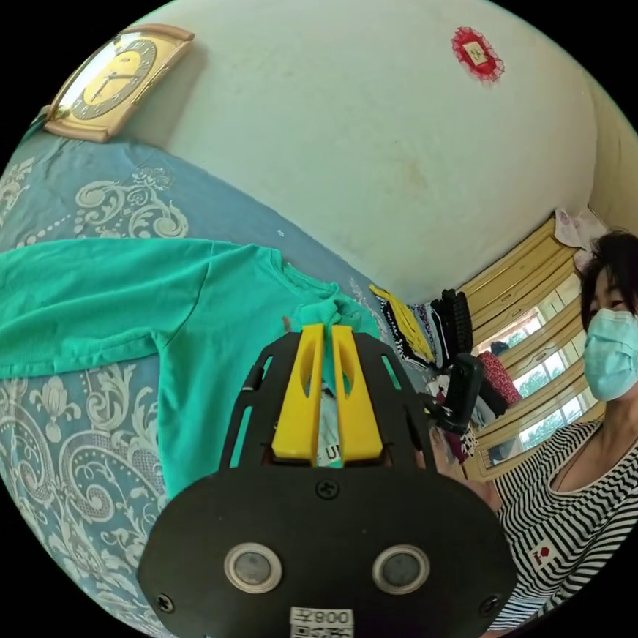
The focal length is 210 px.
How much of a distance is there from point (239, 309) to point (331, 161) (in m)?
0.628

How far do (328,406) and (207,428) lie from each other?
0.732 ft

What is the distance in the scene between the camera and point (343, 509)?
3.8 cm

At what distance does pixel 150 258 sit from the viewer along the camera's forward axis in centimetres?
23.6

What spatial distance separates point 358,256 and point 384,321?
14.35 inches

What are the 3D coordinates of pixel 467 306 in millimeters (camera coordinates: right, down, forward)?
(917, -91, 1077)

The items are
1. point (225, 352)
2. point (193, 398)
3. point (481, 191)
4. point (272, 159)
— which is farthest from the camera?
point (481, 191)

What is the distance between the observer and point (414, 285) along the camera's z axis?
136.7 centimetres

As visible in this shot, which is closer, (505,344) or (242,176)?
(242,176)

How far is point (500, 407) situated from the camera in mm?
844

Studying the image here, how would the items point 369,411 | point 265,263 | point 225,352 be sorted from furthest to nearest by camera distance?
1. point 265,263
2. point 225,352
3. point 369,411

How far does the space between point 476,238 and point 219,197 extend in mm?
1477

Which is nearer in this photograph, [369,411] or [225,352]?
[369,411]

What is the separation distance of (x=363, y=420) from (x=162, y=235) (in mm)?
412

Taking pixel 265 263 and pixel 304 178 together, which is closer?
pixel 265 263

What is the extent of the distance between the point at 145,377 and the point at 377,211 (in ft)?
3.153

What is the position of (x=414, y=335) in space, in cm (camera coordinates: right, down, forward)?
(43.1, 6.9, 86.4)

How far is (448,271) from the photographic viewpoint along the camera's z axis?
1335mm

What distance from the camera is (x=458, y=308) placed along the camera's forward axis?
1.096 m

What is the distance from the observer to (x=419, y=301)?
5.131 ft

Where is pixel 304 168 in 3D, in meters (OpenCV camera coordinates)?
(-0.055, -0.520, 0.608)

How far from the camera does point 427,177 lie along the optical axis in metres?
0.706

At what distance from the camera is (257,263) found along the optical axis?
0.439 m
